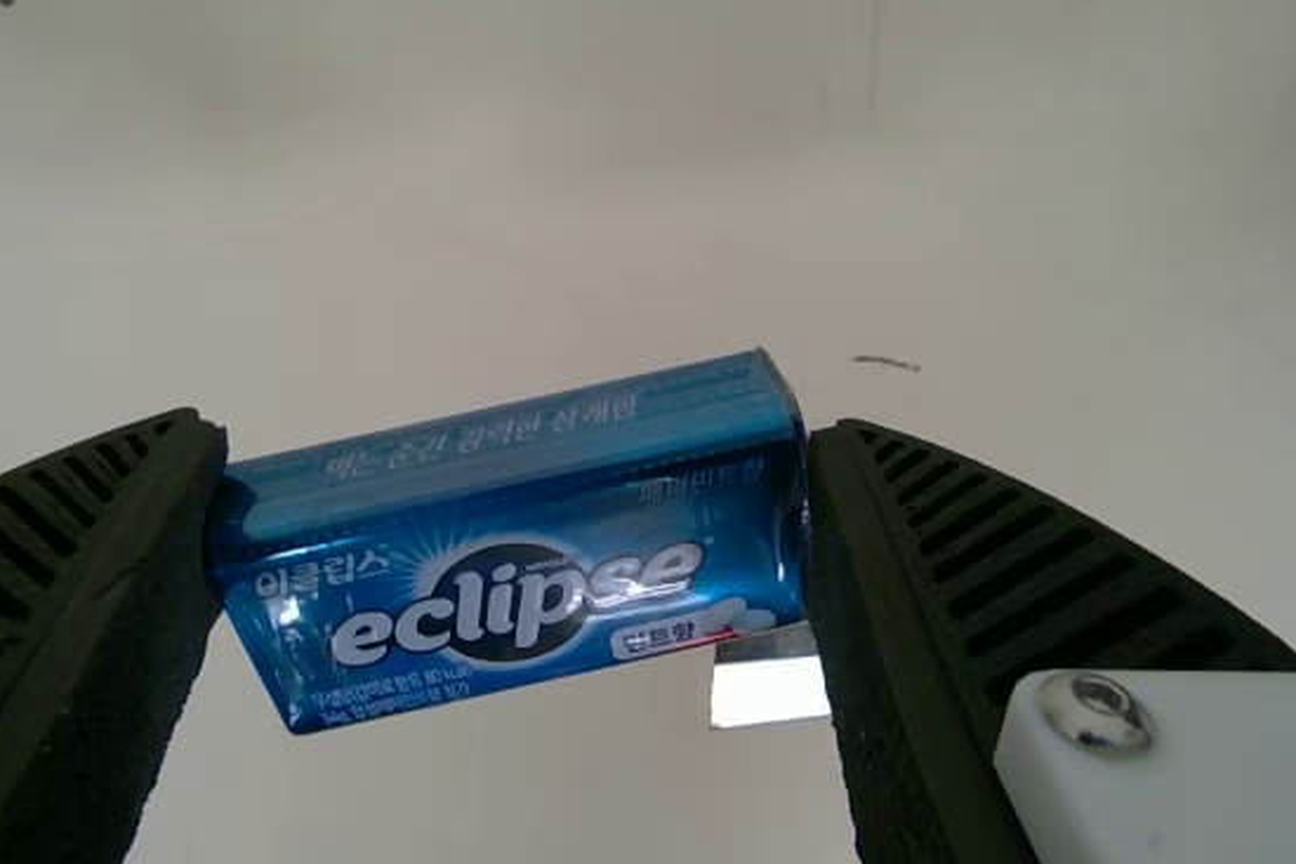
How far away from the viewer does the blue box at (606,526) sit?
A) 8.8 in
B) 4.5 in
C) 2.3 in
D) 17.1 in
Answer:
B)
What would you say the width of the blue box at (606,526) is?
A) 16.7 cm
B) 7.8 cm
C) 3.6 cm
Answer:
C)
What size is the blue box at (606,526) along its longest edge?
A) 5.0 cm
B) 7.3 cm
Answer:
B)
